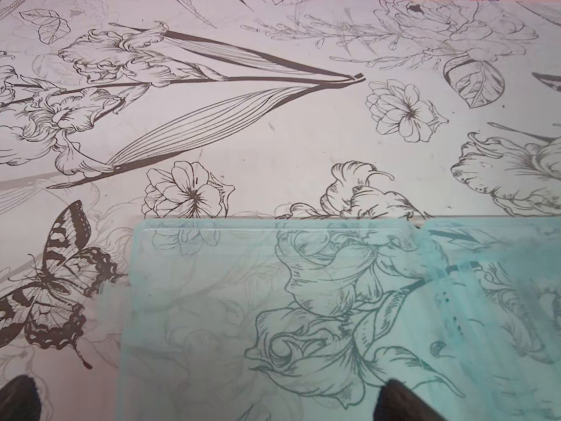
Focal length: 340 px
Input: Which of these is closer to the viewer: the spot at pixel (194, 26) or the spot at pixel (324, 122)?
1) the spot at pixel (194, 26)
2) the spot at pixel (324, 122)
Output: 2
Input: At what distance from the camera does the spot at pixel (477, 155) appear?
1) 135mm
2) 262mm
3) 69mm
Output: 2
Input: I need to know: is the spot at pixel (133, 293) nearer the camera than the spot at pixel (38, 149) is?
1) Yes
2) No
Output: 1
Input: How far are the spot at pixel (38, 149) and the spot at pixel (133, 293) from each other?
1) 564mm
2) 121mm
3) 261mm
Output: 2
